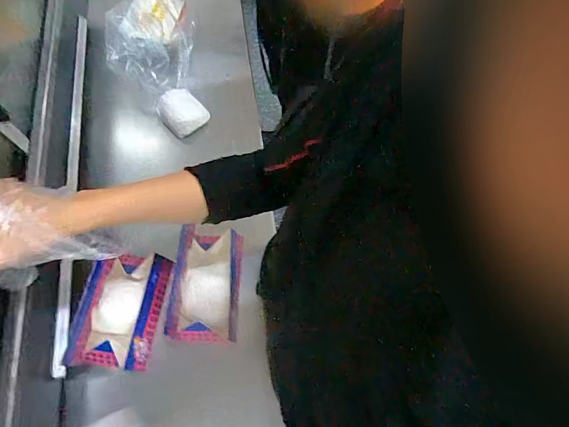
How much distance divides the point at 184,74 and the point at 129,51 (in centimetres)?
10.7

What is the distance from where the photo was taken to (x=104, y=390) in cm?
58.0

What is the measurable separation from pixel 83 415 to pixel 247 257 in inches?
13.03

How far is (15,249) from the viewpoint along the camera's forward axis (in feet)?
1.124

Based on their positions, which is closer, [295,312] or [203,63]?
[295,312]

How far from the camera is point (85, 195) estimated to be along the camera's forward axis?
389mm

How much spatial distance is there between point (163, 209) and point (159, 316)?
0.895 ft

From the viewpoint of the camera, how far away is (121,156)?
2.874 feet

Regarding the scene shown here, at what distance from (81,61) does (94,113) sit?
10.5cm

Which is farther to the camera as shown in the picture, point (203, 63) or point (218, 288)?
point (203, 63)

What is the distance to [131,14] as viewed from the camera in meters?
0.708

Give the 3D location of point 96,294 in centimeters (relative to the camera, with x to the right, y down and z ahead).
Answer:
(-25.1, 10.7, 51.5)

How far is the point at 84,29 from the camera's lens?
727 mm

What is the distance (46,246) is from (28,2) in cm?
59.0

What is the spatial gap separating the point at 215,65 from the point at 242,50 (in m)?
0.085

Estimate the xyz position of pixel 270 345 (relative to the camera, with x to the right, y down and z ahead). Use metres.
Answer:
(-0.015, 0.139, 0.405)

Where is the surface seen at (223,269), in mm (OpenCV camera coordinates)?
(-101, 92, 631)

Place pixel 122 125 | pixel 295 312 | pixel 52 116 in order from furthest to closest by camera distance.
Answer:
pixel 122 125 > pixel 52 116 > pixel 295 312

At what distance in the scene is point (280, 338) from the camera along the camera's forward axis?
0.408 meters

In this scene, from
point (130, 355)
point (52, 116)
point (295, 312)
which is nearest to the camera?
point (295, 312)

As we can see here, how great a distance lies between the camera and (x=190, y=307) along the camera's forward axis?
1.952 ft

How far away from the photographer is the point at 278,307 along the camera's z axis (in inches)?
16.69

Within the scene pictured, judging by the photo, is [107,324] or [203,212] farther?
[107,324]
